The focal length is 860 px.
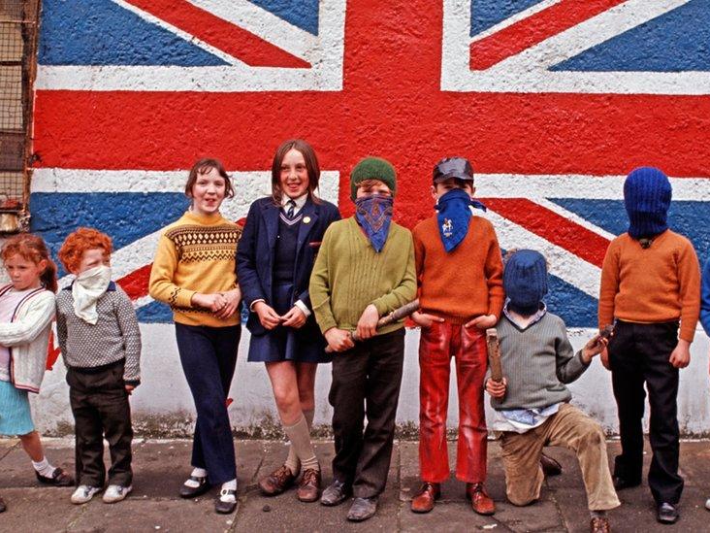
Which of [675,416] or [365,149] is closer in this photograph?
[675,416]

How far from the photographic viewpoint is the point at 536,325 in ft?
13.5

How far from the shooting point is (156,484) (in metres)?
4.60

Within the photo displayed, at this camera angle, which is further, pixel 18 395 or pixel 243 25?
pixel 243 25

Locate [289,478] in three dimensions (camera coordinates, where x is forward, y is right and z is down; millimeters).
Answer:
(4496, -342, 1106)

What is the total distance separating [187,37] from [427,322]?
2488mm

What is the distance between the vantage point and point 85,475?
440 centimetres

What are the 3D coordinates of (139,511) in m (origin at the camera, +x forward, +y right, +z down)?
(4.25, -1.07, 1.21)

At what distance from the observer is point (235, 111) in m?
5.31

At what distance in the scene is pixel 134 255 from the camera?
17.6 ft

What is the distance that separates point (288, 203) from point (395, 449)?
5.78 ft

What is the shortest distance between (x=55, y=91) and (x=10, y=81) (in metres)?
0.41

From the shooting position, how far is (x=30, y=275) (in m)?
4.36

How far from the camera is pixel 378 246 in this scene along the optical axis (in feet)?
13.2

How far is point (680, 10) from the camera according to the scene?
512 centimetres

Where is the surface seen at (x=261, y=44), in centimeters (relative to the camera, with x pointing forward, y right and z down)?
(528, -58, -136)

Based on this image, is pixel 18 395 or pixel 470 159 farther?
pixel 470 159

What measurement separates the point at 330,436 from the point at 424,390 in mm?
1326

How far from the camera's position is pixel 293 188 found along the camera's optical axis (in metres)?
4.20

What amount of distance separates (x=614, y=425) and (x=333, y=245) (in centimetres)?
235

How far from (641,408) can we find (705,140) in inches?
71.5
